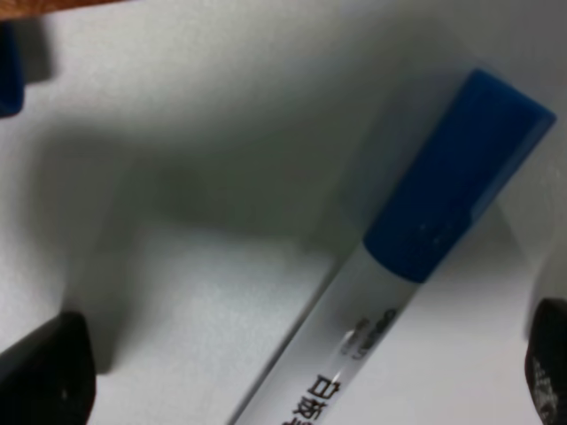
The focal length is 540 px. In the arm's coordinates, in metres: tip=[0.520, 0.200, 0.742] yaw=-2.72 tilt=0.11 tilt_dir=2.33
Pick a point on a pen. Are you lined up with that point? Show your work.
Pen: pixel (390, 293)
Spot straight below the gripper: (302, 346)
Offset right in the image ≈ 0.016 m
Offset up in the image ≈ 0.023 m
Image right, in the arm's axes = (cos(yaw), sin(yaw)) = (cos(-2.72), sin(-2.72)) = (-0.912, -0.409)
Image up, in the arm's axes = (-sin(yaw), cos(yaw)) = (0.409, -0.912)
Move = offset right · image right + offset up · image up = 0.016 · (-0.912, -0.409) + 0.023 · (0.409, -0.912) = (-0.005, -0.028) m
Goal = tip + move = (0.520, 0.200) + (-0.005, -0.028) = (0.515, 0.172) m
Distance to move = √((-0.005)² + (-0.028)²) = 0.028 m
Lined up (within 0.02 m)? 0.028 ≥ 0.02, so no
